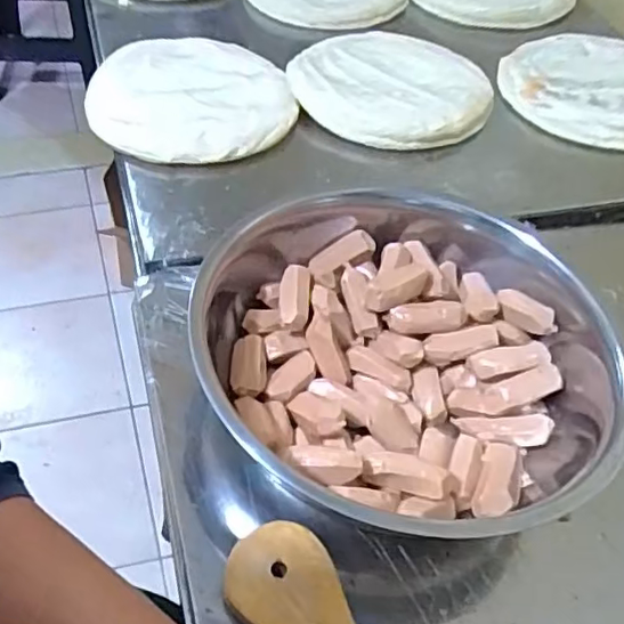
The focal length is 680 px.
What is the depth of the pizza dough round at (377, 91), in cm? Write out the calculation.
Edge pixels: (285, 74), (493, 107)
Real size: about 21.0 cm
Size in the image = sqrt((493 - 285)^2 + (107 - 74)^2) = 211 px
Depth = focal length * real size / size in the image = 680 * 21.0 / 211 = 67.7 cm
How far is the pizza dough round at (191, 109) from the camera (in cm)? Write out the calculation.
Edge pixels: (84, 104), (298, 104)
Real size: about 20.8 cm
Size in the image = 298 - 84 = 214 px
Depth = focal length * real size / size in the image = 680 * 20.8 / 214 = 66.1 cm
